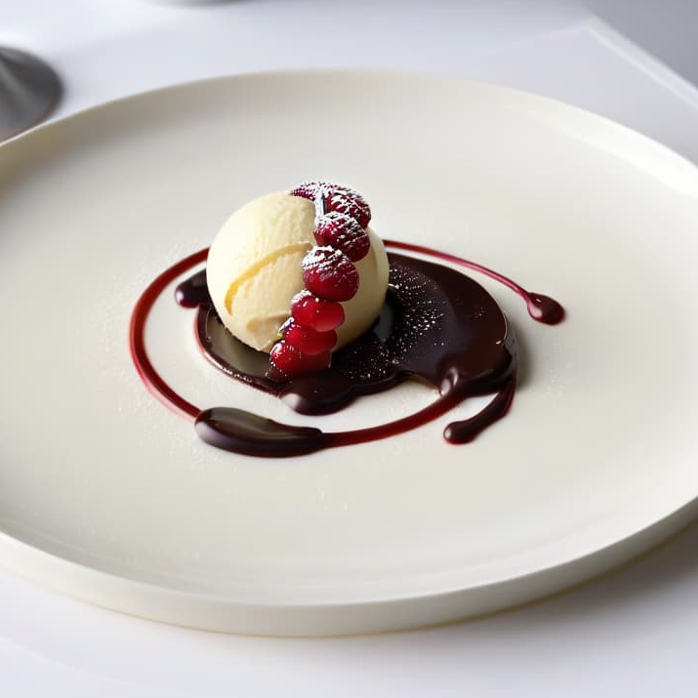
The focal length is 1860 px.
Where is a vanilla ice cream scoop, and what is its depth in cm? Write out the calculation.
Pixel: (277, 270)
Endpoints: (210, 256), (384, 292)
Size in the image = √((384 − 210)² + (292 − 256)²) = 178 px
Physical size ≈ 5.2 cm
Distance from the camera = focal length × physical size / size in the image = 1860 × 5.2 / 178 = 54.3 cm
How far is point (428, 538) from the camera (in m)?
0.479
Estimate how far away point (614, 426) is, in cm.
50.9
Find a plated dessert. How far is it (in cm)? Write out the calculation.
Pixel: (334, 323)
Endpoints: (139, 305), (555, 323)
Size in the image = √((555 − 139)² + (323 − 305)²) = 416 px
Physical size ≈ 12.1 cm
Distance from the camera = focal length × physical size / size in the image = 1860 × 12.1 / 416 = 54.1 cm
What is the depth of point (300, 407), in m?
0.519
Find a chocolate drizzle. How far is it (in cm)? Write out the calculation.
Pixel: (379, 361)
Endpoints: (147, 385), (561, 316)
Size in the image = √((561 − 147)² + (385 − 316)²) = 420 px
Physical size ≈ 12.0 cm
Distance from the camera = focal length × physical size / size in the image = 1860 × 12.0 / 420 = 53.1 cm
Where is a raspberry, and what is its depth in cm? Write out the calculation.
Pixel: (336, 200)
Endpoints: (298, 186), (371, 213)
Size in the image = √((371 − 298)² + (213 − 186)²) = 78 px
Physical size ≈ 2.2 cm
Distance from the camera = focal length × physical size / size in the image = 1860 × 2.2 / 78 = 52.5 cm
